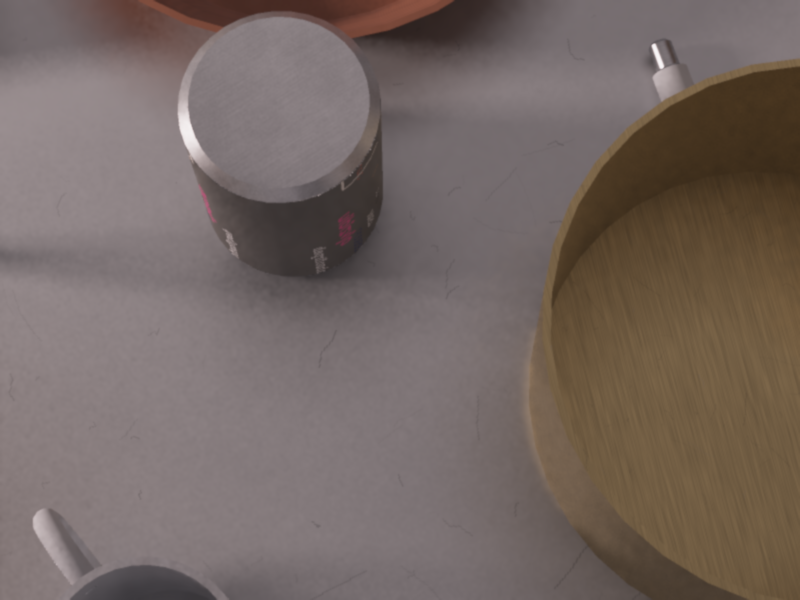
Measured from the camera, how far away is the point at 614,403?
764mm

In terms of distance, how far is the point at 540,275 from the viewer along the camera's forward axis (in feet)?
2.565

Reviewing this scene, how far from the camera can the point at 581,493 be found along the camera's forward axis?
26.87 inches

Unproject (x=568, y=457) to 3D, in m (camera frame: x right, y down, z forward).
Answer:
(0.060, 0.056, 0.669)

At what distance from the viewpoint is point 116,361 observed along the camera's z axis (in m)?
0.772

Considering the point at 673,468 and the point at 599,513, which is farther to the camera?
the point at 673,468

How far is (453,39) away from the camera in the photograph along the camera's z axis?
0.808 meters

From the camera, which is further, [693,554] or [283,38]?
[693,554]

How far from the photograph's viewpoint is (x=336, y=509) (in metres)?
0.757

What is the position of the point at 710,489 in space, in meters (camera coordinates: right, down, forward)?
(0.124, 0.076, 0.755)

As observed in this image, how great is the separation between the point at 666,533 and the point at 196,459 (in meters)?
0.191

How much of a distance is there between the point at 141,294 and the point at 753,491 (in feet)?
0.858

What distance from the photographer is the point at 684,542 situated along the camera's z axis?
0.750m

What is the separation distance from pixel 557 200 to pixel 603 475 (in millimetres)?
118

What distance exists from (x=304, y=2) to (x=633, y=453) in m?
0.237

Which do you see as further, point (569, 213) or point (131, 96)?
point (131, 96)

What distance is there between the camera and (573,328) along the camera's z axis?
0.772 meters
